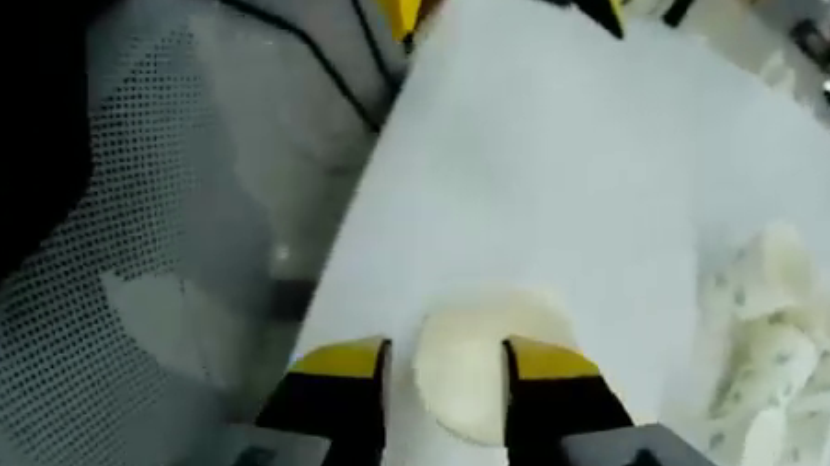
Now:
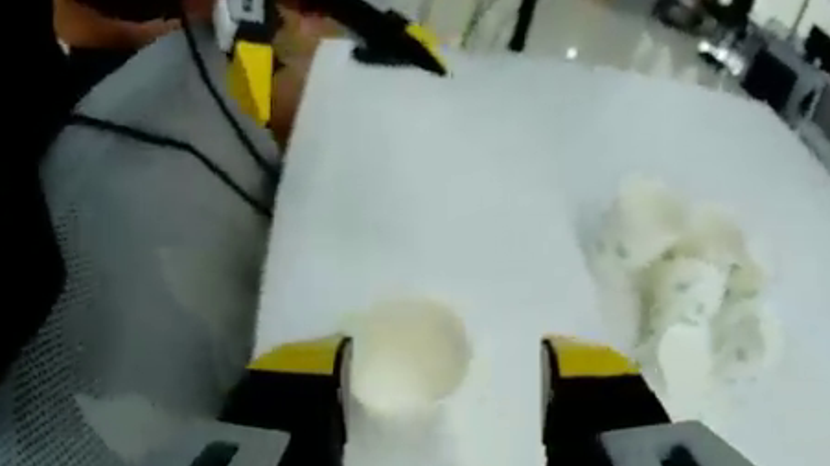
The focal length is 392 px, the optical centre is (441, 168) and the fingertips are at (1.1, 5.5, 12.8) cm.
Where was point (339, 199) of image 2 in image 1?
[462, 134]
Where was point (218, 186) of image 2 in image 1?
[324, 82]
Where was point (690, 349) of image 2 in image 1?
[770, 436]
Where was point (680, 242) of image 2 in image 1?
[795, 308]
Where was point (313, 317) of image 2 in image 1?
[397, 276]
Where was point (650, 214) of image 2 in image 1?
[781, 268]
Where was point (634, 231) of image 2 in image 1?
[761, 280]
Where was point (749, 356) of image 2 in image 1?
[801, 457]
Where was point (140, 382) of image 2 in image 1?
[185, 266]
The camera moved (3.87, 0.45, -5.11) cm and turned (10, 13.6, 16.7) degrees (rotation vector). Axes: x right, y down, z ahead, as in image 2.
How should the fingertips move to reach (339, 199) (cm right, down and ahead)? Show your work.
In image 1: (462, 134)
Lens distortion: too large to triangulate
Depth ≈ 35.6 cm
Right of the camera ≈ -9.6 cm
Down from the camera ≈ 2.9 cm
Offset = (right, down, depth) - fingertips = (-9.6, 2.9, 35.6) - (1.1, 5.5, 12.8) = (-10.7, -2.6, 22.8) cm
Between the fingers? no
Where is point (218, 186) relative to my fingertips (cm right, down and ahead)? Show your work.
In image 1: (324, 82)
Lens distortion: too large to triangulate
Depth ≈ 28.9 cm
Right of the camera ≈ -18.7 cm
Down from the camera ≈ 1.5 cm
Offset = (right, down, depth) - fingertips = (-18.7, 1.5, 28.9) - (1.1, 5.5, 12.8) = (-19.8, -4.0, 16.1) cm
Between the fingers? no
